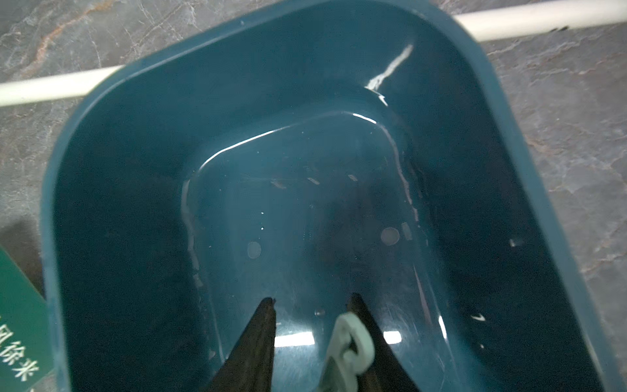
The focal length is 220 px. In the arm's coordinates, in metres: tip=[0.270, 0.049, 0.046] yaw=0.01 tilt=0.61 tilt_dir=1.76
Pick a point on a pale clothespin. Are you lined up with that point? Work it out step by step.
Pale clothespin: pixel (349, 343)
Going straight down, the gripper lands at: (324, 292)
Gap right in the image ~ 0.011 m
Gap up in the image ~ -0.001 m
Image right, in the arm's axes = (cos(yaw), sin(yaw)) = (cos(0.01), sin(0.01)) = (1.000, 0.010)
Image up, in the arm's axes = (-sin(yaw), cos(yaw)) = (-0.010, 1.000)
Move = gap right * image right + gap up * image up = 0.011 * (1.000, 0.010) + (-0.001) * (-0.010, 1.000) = (0.011, -0.001) m
New position = tip + move = (0.270, 0.049) + (0.011, -0.001) = (0.281, 0.048) m
Distance to move = sqrt(0.011**2 + (-0.001)**2) = 0.011 m
Lined up (within 0.02 m)? 0.011 < 0.02, so yes
